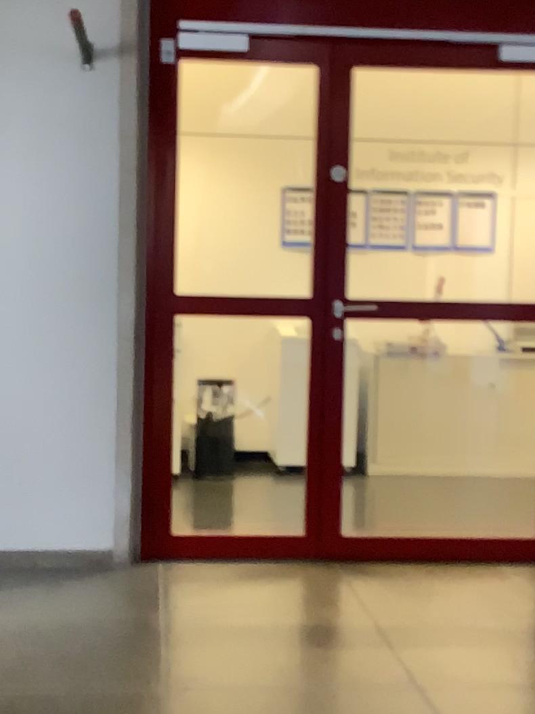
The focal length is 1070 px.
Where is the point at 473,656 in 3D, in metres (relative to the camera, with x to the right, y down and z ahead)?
(0.63, 0.91, 3.29)

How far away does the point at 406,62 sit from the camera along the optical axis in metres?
4.39

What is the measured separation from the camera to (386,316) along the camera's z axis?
4.42 meters

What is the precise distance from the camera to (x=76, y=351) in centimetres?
424

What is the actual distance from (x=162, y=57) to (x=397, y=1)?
981mm

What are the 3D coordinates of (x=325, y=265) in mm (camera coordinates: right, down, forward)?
(242, -381, 4454)

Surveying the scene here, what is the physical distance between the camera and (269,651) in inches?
129

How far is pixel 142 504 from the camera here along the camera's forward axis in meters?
4.30

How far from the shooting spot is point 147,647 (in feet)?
10.9

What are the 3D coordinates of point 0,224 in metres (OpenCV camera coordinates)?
(-1.05, -0.52, 4.18)

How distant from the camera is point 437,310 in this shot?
178 inches

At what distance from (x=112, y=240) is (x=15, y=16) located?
942mm

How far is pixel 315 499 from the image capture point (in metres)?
4.50

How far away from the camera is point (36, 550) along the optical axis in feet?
14.0
